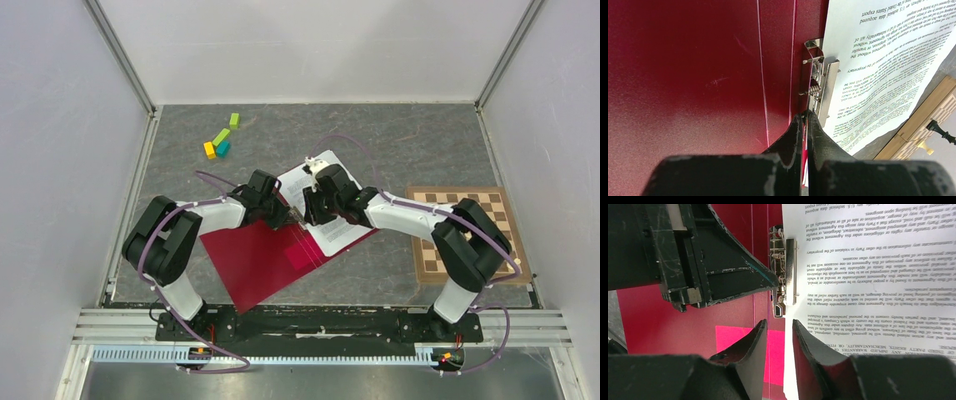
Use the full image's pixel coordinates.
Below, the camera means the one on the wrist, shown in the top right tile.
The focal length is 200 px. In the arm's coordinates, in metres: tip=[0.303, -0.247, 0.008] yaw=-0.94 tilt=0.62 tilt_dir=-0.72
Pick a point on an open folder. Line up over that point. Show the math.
Open folder: at (690, 74)
Where the gripper would land: (802, 115)
Error right in the picture: about -0.056 m
Error up in the picture: about 0.064 m
Picture right, in the arm's axes = (cos(yaw), sin(yaw)) = (cos(-0.94), sin(-0.94)) = (0.590, -0.808)
Picture up, in the arm's axes = (-sin(yaw), cos(yaw)) = (0.808, 0.590)
Move = error right * picture right + error up * picture up = -0.056 * (0.590, -0.808) + 0.064 * (0.808, 0.590) = (0.019, 0.083) m
New position = tip + move = (0.303, -0.247) + (0.019, 0.083) = (0.322, -0.164) m
Length of the move = sqrt(0.019^2 + 0.083^2) = 0.085 m
Lined up already (within 0.02 m)? 0.085 >= 0.02, so no
